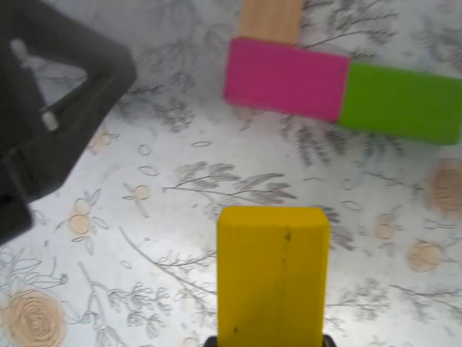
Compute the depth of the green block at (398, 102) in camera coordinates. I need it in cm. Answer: around 14.4 centimetres
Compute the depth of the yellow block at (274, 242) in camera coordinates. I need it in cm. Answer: around 7.6 centimetres
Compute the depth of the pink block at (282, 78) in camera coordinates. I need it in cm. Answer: around 14.5 centimetres
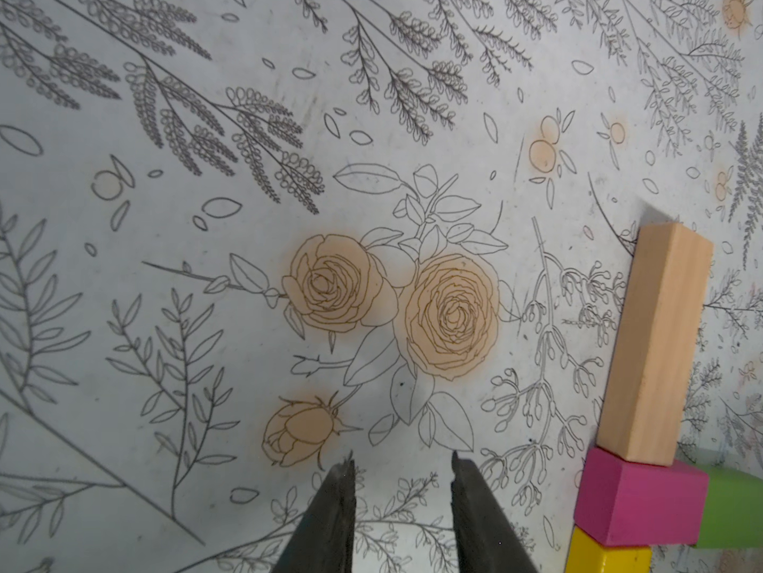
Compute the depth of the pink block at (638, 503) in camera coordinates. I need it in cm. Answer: around 13.6 centimetres
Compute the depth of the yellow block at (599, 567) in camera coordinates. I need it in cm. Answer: around 13.3 centimetres
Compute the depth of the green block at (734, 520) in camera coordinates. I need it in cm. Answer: around 16.7 centimetres
